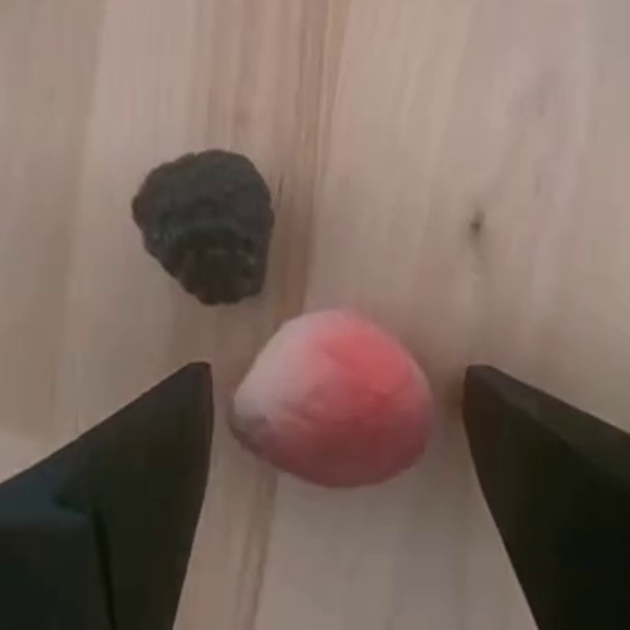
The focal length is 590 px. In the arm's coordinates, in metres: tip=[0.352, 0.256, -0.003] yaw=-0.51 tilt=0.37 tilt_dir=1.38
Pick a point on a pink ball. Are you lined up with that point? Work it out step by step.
Pink ball: at (332, 409)
Going straight down, the gripper lands at: (348, 396)
Gap right in the image ≈ -0.001 m
Gap up in the image ≈ 0.003 m
Image right, in the arm's axes = (cos(yaw), sin(yaw)) = (cos(-0.51), sin(-0.51)) = (0.873, -0.488)
Image up, in the arm's axes = (-sin(yaw), cos(yaw)) = (0.488, 0.873)
Move = gap right × image right + gap up × image up = -0.001 × (0.873, -0.488) + 0.003 × (0.488, 0.873) = (0.001, 0.003) m
Goal = tip + move = (0.352, 0.256) + (0.001, 0.003) = (0.353, 0.259) m
Length of the move = √(0.001² + 0.003²) = 0.003 m
Lined up (within 0.02 m)? 0.003 < 0.02, so yes
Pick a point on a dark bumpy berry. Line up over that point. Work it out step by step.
Dark bumpy berry: at (202, 200)
Going straight down, the gripper lands at: (348, 396)
Gap right in the image ≈ -0.022 m
Gap up in the image ≈ 0.033 m
Image right, in the arm's axes = (cos(yaw), sin(yaw)) = (cos(-0.51), sin(-0.51)) = (0.873, -0.488)
Image up, in the arm's axes = (-sin(yaw), cos(yaw)) = (0.488, 0.873)
Move = gap right × image right + gap up × image up = -0.022 × (0.873, -0.488) + 0.033 × (0.488, 0.873) = (-0.003, 0.040) m
Goal = tip + move = (0.352, 0.256) + (-0.003, 0.040) = (0.349, 0.296) m
Length of the move = √((-0.003)² + 0.040²) = 0.040 m
Lined up before the move (within 0.02 m)? 0.040 ≥ 0.02, so no
